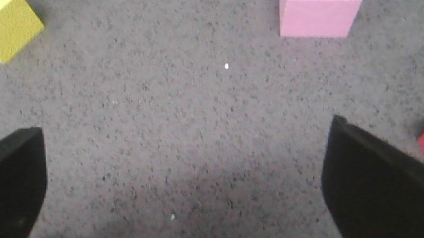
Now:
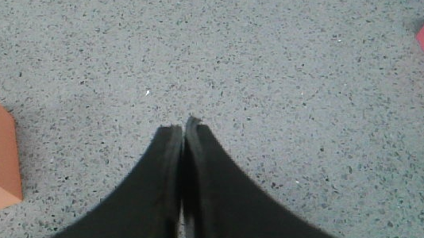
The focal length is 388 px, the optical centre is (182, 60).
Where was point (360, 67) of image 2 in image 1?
hidden
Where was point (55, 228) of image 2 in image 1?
out of view
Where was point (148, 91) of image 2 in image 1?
[173, 218]
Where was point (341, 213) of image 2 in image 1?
out of view
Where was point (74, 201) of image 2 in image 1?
out of view
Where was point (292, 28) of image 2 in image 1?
[301, 139]
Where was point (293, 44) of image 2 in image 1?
[303, 157]
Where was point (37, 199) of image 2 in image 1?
out of view
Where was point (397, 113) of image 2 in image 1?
hidden
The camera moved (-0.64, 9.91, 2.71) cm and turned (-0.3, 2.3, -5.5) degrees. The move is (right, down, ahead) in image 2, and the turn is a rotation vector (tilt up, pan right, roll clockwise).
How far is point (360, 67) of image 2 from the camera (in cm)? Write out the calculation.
Same point in image 1: hidden, so can't triangulate
Depth ≈ 28.7 cm
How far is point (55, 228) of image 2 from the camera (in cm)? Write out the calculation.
Same point in image 1: out of view, so can't triangulate
Depth ≈ 23.6 cm
